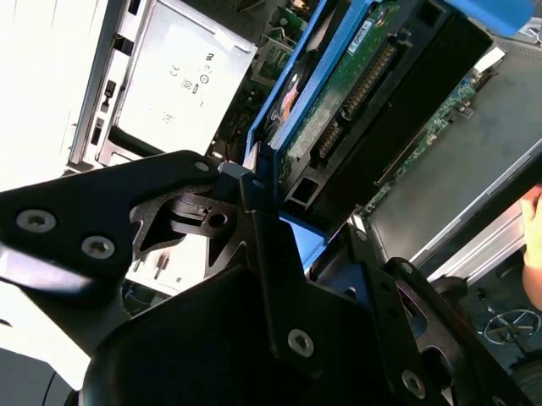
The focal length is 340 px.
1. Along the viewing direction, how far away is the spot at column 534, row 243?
approx. 50.7 cm
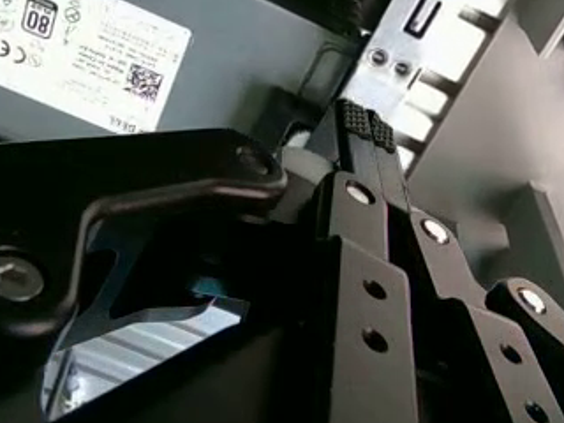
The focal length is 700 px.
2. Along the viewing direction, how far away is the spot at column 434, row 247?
approx. 12.1 cm
